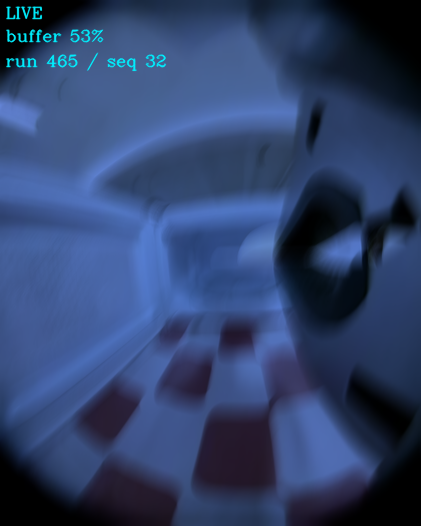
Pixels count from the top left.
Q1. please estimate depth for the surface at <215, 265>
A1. Depth: 50.6cm.

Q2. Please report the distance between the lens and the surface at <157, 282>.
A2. Looks like 24.0cm.

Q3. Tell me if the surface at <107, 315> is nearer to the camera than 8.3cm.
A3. nope

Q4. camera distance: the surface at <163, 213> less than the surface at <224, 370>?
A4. nope

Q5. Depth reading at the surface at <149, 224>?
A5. 21.7cm or so.

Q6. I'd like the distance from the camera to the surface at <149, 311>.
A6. Around 20.8cm.

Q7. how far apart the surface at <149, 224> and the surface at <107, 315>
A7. I get 16.8cm.

